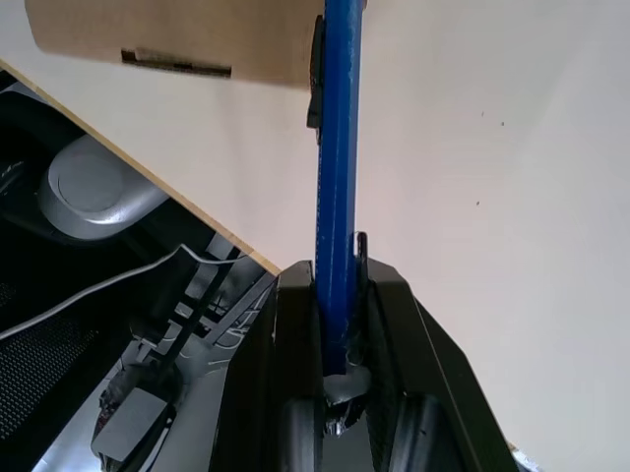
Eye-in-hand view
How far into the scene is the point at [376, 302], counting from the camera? 7.4 cm
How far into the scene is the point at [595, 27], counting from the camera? 14.5 cm
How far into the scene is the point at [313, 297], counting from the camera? 7.8 cm
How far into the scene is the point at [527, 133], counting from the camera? 17.1 cm
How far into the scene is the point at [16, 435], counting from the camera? 42.0 cm
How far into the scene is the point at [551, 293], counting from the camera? 21.8 cm
